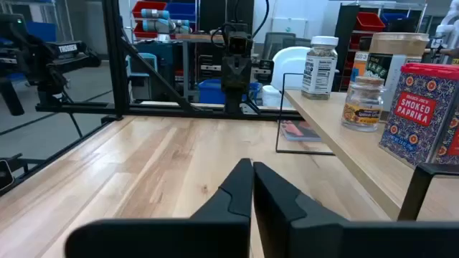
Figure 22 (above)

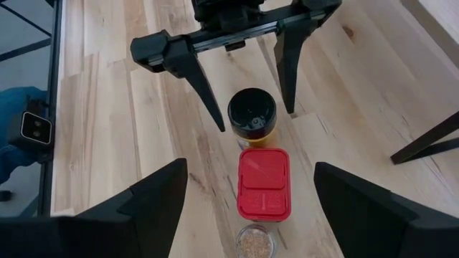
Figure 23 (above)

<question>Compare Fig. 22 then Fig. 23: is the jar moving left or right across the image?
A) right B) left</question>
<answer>B) left</answer>
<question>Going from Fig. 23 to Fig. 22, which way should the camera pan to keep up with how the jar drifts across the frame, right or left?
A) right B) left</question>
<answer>A) right</answer>
